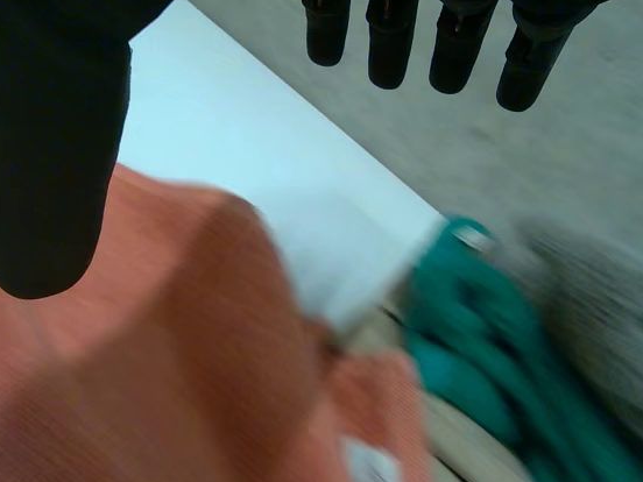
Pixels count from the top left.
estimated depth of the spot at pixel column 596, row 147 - 0.542 m
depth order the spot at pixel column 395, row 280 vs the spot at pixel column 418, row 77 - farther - The spot at pixel column 418, row 77
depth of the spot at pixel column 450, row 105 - 0.577 m
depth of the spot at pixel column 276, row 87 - 0.588 m
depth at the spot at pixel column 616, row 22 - 0.492 m
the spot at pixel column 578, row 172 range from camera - 0.559 m
